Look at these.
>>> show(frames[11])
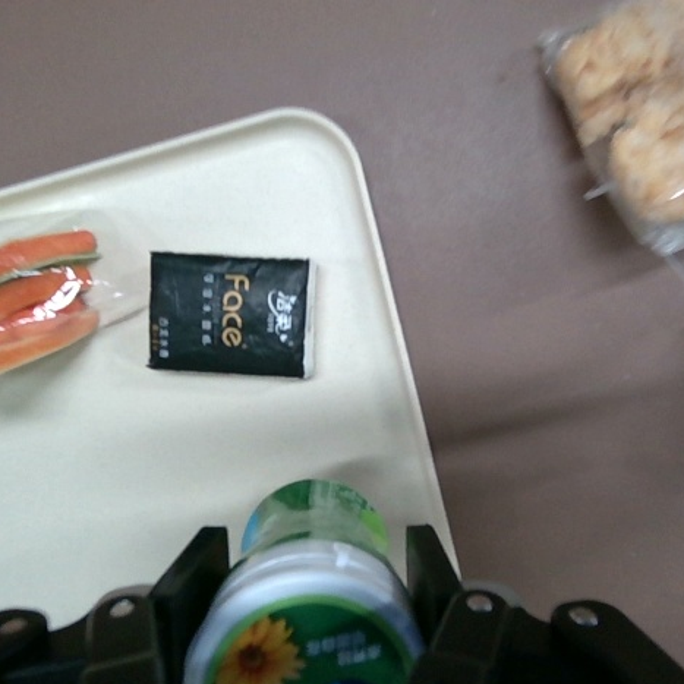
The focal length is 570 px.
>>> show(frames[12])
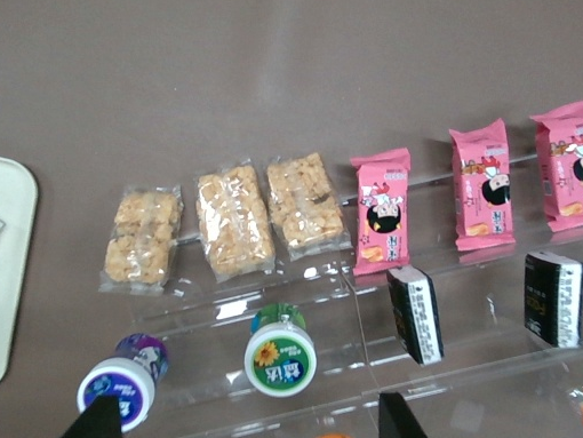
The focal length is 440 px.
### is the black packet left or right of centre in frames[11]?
Left

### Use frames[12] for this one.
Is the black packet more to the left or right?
Right

